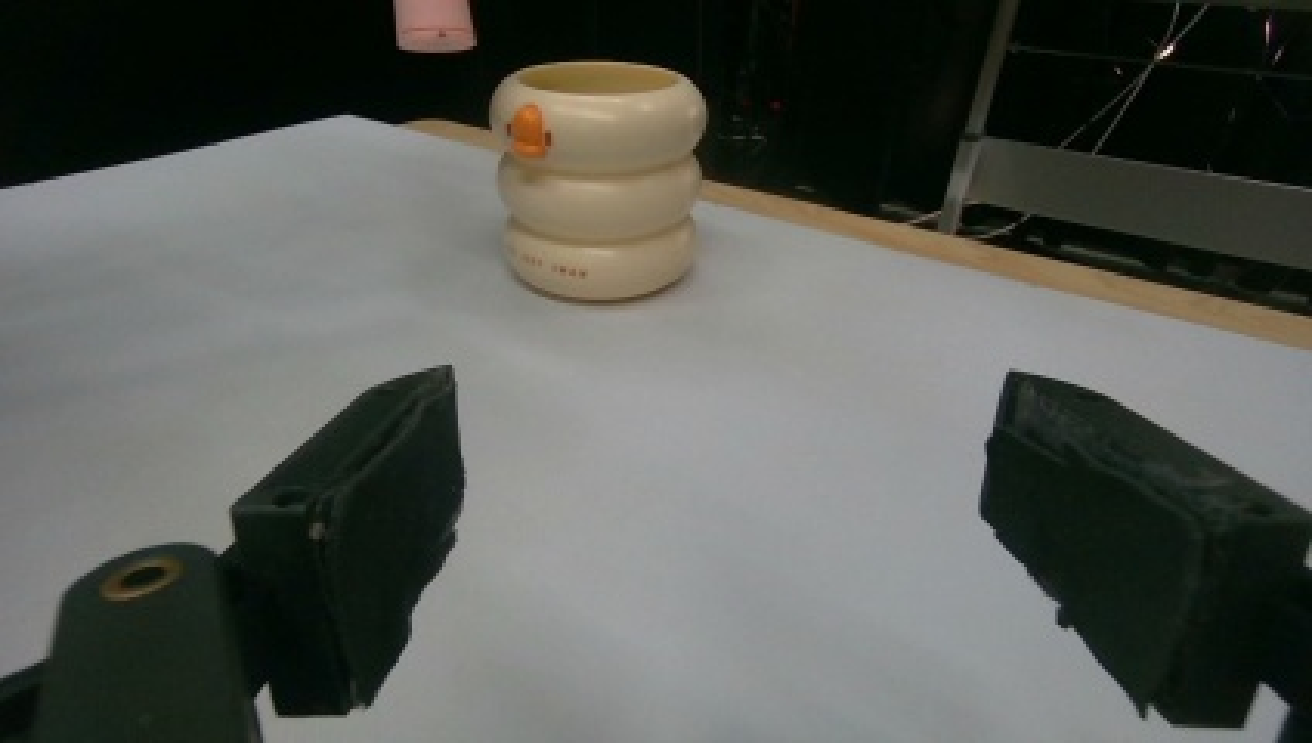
**Question:** Jaw opening for the cup? Give it in inches.
**Answer:** approx. 3.8 inches

**Question:** Checking: how far is the cup from my camera right now? Give it in inches.
**Answer:** approx. 11.9 inches

